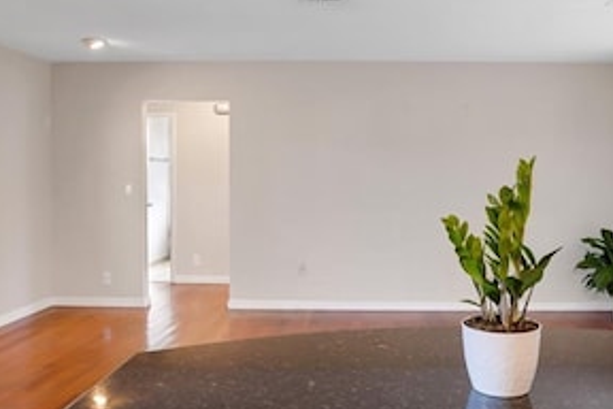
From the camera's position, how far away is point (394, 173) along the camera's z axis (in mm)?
5909

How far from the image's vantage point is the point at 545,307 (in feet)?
19.6

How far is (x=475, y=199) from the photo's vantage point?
5857 millimetres

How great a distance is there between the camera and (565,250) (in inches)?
232

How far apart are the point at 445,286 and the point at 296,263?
1471 mm

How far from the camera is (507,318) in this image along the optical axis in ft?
4.19

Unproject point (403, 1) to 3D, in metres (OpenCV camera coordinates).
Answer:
(0.61, -1.27, 3.67)

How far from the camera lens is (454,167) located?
19.2ft

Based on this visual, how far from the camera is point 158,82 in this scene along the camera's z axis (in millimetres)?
6071

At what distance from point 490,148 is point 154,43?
10.7 ft

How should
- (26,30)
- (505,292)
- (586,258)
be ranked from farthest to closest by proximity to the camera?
1. (586,258)
2. (26,30)
3. (505,292)

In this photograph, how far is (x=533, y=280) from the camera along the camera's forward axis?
1247 mm

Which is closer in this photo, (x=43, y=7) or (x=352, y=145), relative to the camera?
(x=43, y=7)

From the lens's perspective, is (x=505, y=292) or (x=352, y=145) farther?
(x=352, y=145)

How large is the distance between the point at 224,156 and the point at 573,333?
20.3ft

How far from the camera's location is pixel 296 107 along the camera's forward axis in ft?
19.4

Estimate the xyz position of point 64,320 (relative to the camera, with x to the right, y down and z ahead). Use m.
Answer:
(-2.19, 1.04, 5.74)

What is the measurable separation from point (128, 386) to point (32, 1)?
127 inches

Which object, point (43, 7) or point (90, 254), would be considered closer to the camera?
point (43, 7)

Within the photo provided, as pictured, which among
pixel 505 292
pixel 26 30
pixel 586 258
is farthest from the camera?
pixel 586 258

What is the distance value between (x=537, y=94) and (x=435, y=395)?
16.6ft

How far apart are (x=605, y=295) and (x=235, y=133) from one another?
13.0ft

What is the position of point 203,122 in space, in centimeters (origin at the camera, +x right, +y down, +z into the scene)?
(-128, -105, 765)
